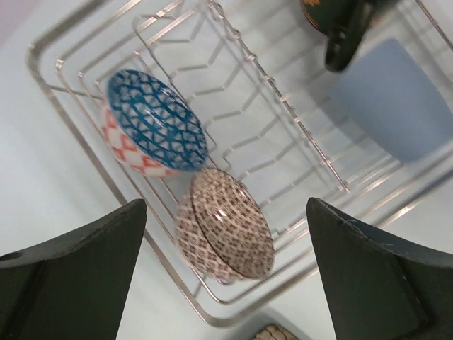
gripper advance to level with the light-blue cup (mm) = 131
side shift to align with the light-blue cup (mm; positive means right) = 143
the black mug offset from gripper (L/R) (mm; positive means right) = 100
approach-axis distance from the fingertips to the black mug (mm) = 230
